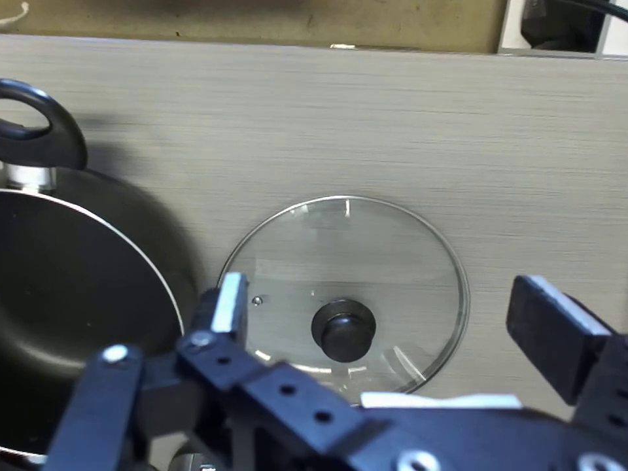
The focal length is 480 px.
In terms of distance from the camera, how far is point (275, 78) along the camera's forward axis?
392 mm

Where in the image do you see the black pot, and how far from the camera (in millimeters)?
(17,295), 459 millimeters

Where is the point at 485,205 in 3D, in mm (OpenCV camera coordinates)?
(155, -28, 444)

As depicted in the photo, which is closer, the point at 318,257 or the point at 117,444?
the point at 117,444

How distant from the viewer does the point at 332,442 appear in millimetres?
79

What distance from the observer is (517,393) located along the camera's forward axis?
532mm

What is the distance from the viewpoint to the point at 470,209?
1.461ft

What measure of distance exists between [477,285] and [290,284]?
18.2 centimetres

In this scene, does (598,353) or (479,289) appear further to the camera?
(479,289)

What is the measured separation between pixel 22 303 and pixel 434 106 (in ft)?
1.415

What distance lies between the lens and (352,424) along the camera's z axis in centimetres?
8.3

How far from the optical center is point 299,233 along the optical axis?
0.447 m

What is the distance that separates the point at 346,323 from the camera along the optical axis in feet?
1.383

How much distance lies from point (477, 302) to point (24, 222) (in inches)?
17.31

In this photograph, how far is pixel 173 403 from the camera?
109mm

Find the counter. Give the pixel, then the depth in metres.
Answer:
(390, 123), 0.411 metres

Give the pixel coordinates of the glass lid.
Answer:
(344, 279)

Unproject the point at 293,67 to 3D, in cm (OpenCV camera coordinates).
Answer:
(-1.7, -13.6, 38.9)

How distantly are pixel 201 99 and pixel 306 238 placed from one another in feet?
0.506

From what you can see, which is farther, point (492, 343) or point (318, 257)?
point (492, 343)
